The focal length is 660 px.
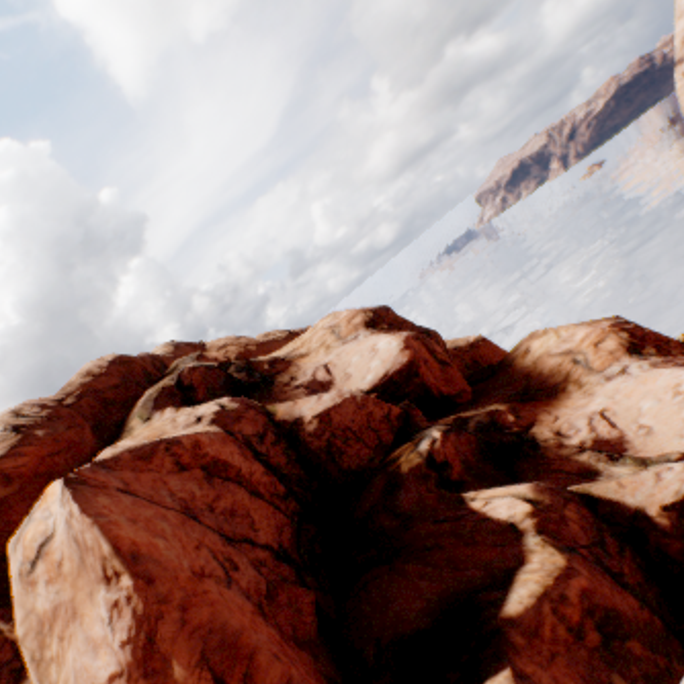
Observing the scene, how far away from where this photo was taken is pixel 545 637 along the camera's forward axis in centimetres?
1750

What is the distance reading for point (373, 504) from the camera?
28545mm

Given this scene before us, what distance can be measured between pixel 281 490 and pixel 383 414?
6.84m

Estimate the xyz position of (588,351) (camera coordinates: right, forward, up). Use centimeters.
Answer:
(1293, 3614, -80)

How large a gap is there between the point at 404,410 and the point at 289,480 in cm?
768

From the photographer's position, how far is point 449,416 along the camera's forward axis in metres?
35.1

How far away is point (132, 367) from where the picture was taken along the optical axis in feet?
138

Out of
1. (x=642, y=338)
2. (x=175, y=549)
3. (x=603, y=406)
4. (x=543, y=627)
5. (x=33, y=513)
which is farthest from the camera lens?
(x=642, y=338)

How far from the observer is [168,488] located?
80.9ft

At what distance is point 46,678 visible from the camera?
20.7m

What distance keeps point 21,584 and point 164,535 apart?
6.16 meters

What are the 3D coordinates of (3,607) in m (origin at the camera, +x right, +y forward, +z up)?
(-15.46, 27.33, -12.09)

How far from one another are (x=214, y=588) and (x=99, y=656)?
12.9ft

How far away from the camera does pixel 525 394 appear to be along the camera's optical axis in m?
35.7

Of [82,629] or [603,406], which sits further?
[603,406]

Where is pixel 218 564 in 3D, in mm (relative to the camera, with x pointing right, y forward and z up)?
(-4407, 21907, -7886)

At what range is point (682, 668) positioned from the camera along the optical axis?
20760 millimetres

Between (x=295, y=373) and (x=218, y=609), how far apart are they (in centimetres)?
2282

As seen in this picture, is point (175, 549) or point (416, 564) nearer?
point (175, 549)

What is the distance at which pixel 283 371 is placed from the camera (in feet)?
135

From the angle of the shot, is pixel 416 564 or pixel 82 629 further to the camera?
pixel 416 564

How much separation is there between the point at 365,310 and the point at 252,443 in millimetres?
16921

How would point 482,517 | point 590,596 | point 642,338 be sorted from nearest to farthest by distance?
point 590,596
point 482,517
point 642,338
